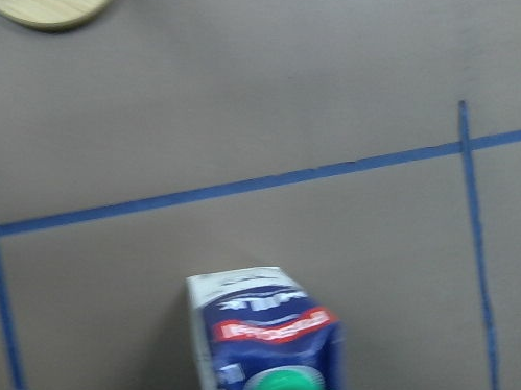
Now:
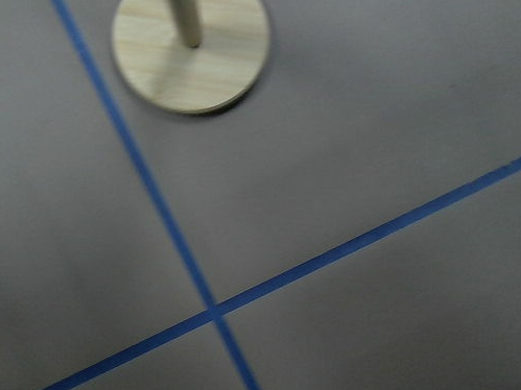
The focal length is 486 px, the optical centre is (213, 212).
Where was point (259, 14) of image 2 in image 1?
out of view
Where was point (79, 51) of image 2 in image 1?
out of view
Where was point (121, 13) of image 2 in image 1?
out of view
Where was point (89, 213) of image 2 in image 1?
out of view
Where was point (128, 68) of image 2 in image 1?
out of view
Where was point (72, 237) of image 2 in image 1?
out of view
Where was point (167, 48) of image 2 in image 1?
out of view
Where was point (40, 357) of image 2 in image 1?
out of view
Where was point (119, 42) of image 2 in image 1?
out of view
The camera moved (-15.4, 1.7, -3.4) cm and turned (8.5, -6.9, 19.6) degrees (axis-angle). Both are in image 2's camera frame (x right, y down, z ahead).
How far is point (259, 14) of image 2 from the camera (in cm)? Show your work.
In image 1: out of view, so can't triangulate
Estimated depth: about 39.4 cm
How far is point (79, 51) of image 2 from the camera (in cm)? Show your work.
In image 1: out of view, so can't triangulate
Estimated depth: about 40.8 cm
